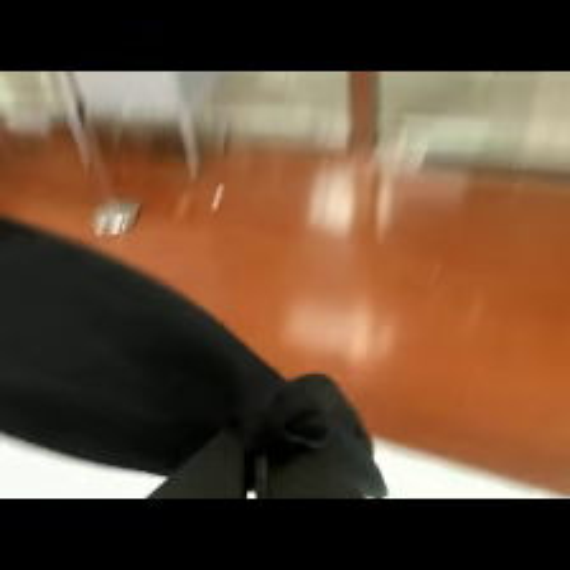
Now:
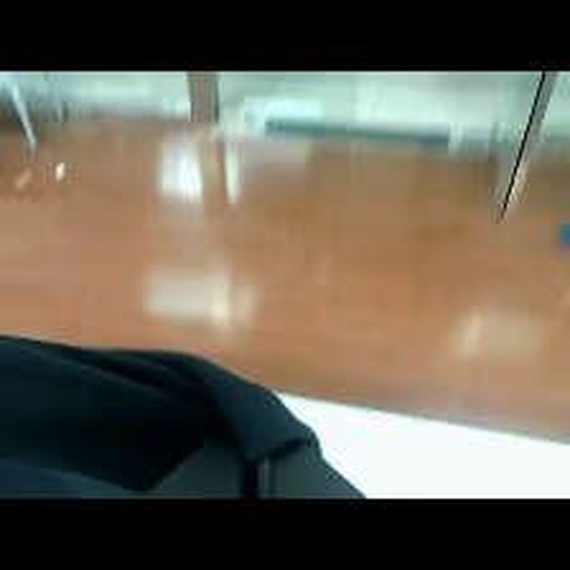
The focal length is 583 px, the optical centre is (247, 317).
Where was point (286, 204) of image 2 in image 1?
[440, 240]
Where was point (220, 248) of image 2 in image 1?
[365, 280]
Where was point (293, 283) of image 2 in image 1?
[441, 324]
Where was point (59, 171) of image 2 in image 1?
[216, 197]
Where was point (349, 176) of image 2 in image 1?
[514, 214]
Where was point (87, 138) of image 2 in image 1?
[244, 165]
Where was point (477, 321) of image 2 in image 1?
out of view
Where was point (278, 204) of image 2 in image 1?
[431, 240]
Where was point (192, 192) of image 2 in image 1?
[341, 222]
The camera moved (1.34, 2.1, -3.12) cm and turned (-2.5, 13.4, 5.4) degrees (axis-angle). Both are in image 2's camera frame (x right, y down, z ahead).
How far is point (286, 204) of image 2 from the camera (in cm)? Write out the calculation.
Same point in image 1: (440, 240)
Lens distortion: small
Without the rotation = (440, 240) rotated by (2.5, -13.4, -5.4) degrees = (289, 207)
Disparity in x = 289 - 286 = 3 px, too small to triangulate
Estimated depth ~ 277.4 cm
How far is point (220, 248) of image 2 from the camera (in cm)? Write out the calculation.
Same point in image 1: (365, 280)
Lens distortion: small
Without the rotation = (365, 280) rotated by (2.5, -13.4, -5.4) degrees = (222, 251)
Disparity in y = 251 - 248 = 3 px, too small to triangulate
Estimated depth ~ 256.0 cm
